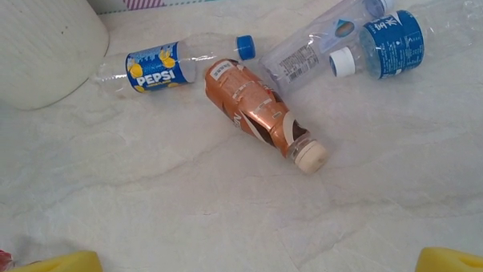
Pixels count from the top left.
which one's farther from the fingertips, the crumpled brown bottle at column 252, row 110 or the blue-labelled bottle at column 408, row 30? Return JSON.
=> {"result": "blue-labelled bottle"}
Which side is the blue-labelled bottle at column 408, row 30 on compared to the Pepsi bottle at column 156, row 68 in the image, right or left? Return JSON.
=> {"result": "right"}
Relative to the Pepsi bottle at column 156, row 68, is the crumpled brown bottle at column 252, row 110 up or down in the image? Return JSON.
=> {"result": "down"}
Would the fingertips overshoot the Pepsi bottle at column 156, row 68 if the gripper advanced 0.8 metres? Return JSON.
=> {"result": true}
